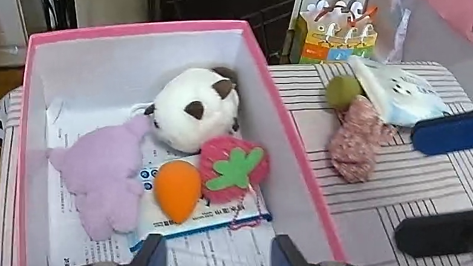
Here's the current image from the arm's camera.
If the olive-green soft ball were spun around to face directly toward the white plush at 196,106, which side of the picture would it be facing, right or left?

Left

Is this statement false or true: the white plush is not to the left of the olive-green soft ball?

False

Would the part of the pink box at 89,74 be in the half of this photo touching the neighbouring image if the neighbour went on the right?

No

